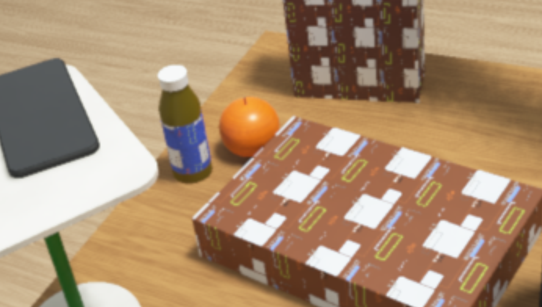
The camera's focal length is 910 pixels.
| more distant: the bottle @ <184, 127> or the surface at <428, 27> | The surface at <428, 27> |
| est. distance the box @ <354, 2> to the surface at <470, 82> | 0.191 metres |
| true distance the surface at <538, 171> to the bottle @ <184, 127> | 0.376 metres |
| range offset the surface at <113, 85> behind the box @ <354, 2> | 1.399 metres |
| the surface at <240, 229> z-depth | 0.885 metres |
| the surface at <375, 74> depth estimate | 1.091 metres |
